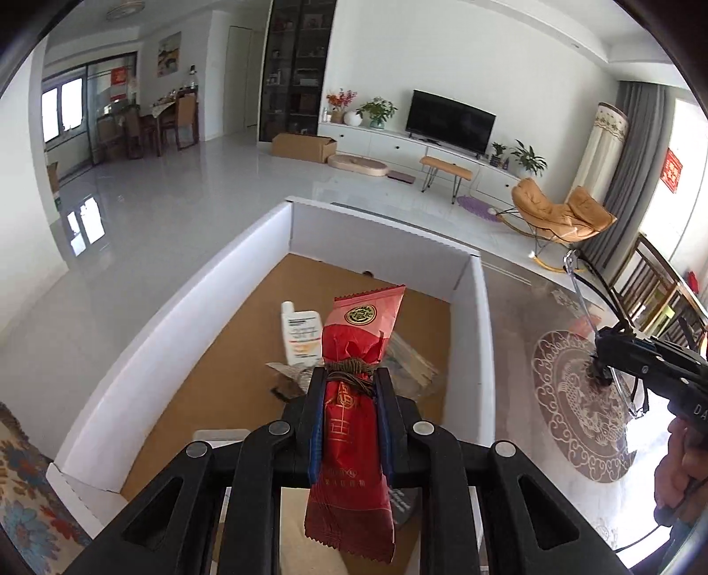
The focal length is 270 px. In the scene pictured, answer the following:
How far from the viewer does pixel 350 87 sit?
7.408 ft

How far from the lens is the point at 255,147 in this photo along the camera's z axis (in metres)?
2.877

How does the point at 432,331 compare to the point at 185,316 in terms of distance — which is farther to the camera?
the point at 432,331

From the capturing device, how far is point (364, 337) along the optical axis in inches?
5.19

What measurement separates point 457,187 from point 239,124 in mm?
3560

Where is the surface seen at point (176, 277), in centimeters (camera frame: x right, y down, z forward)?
(-89.3, -15.7, 122.5)

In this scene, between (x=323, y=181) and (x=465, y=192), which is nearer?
(x=323, y=181)

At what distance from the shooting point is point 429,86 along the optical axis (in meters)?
2.013

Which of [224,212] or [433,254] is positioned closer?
[433,254]

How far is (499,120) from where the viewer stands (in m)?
1.977

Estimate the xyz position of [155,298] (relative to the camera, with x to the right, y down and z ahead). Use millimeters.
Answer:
(-942, -43, 1106)

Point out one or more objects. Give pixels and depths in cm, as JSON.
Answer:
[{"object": "glossy white tiled floor", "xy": [177, 199], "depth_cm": 181.4}, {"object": "long white low cabinet", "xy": [398, 144], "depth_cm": 240.3}, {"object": "flower vase", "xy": [339, 104], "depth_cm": 240.7}]

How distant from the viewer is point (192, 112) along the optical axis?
266.7 cm

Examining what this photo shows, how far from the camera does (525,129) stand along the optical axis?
1.906 metres

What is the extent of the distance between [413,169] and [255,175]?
5.172 ft

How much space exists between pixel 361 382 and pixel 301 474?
5.4 centimetres

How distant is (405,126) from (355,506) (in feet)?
10.210

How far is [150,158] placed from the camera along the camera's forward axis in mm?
2666
